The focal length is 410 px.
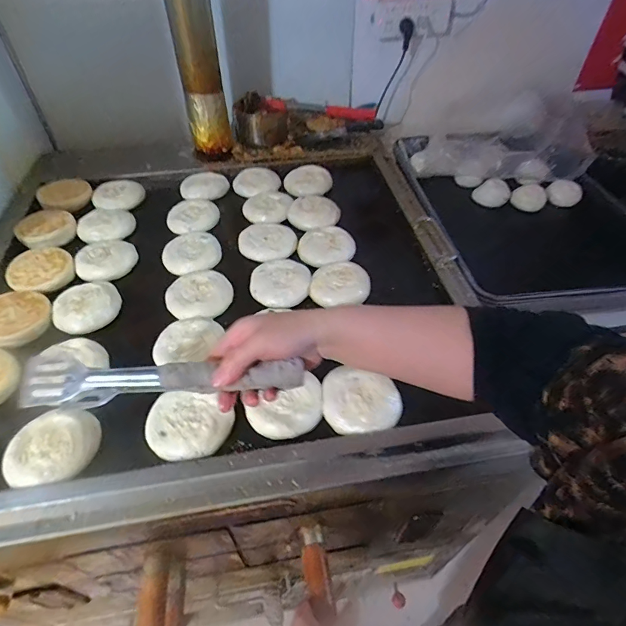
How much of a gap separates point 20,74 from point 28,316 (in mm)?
722

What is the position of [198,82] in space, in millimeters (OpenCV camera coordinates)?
(-248, -496, 886)

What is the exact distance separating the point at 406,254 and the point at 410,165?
1.360ft

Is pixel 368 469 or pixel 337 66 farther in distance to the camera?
pixel 337 66

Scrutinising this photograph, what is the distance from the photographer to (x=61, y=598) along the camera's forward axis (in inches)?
23.69

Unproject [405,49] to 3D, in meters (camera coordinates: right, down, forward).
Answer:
(0.252, -0.718, 1.122)

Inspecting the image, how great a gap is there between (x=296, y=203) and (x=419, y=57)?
648 mm

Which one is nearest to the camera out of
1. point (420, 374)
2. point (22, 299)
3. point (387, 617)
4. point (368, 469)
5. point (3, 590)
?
point (420, 374)

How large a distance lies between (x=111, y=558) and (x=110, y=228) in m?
0.554

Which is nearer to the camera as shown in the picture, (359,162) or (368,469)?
(368,469)

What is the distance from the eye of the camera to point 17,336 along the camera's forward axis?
1.984 feet

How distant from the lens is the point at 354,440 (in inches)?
19.53

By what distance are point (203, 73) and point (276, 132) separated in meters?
0.224

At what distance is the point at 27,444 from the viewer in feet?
1.592

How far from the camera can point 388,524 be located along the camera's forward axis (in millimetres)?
624

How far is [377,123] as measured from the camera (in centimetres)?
111.0

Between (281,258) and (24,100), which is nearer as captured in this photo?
(281,258)

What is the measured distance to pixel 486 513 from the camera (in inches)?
26.53

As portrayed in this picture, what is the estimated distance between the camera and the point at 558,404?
29.4cm

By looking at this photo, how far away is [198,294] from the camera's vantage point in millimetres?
653

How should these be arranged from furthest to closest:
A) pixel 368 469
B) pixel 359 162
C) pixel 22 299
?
pixel 359 162, pixel 22 299, pixel 368 469

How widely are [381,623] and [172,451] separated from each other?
102.0 cm

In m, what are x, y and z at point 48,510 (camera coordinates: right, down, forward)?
(-0.290, 0.216, 0.450)
